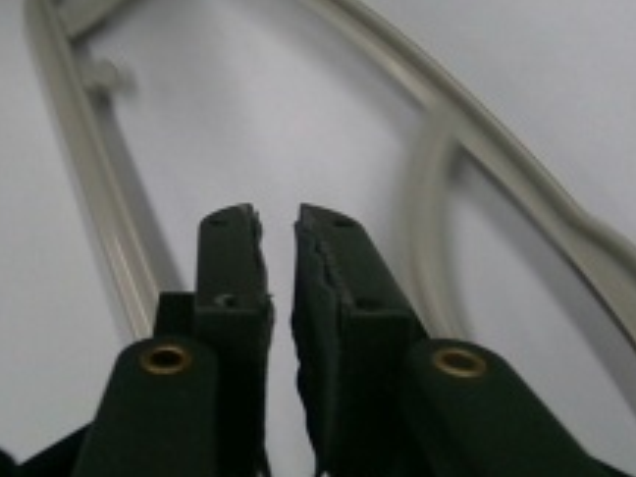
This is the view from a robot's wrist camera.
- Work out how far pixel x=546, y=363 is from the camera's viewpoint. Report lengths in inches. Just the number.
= 6.0
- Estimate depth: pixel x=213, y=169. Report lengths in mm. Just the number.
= 171
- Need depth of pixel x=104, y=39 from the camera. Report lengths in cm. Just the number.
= 19.0
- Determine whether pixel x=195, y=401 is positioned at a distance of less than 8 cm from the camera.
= Yes.
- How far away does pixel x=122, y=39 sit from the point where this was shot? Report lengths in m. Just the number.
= 0.190
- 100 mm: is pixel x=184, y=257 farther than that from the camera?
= Yes.
